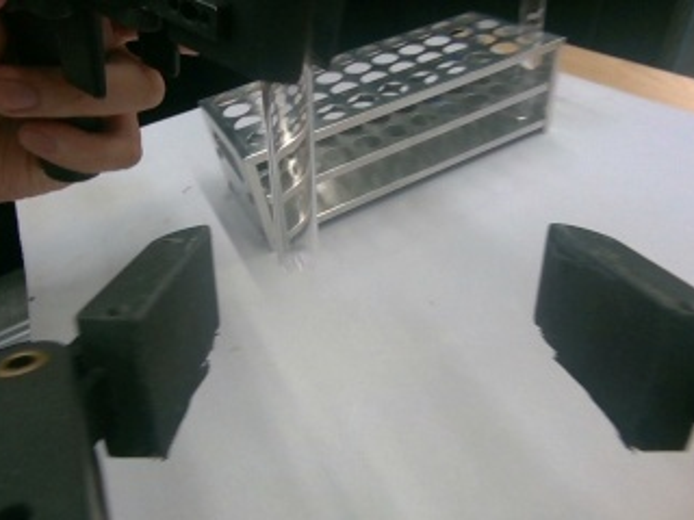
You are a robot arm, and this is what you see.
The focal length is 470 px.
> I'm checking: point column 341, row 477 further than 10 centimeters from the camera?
Yes.
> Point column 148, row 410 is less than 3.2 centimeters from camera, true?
No.
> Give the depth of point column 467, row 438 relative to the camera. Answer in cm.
About 20.8 centimeters.
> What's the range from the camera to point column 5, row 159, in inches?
About 8.0 inches.
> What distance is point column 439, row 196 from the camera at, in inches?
About 13.3 inches.
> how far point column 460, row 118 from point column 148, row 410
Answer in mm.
About 310 millimeters.
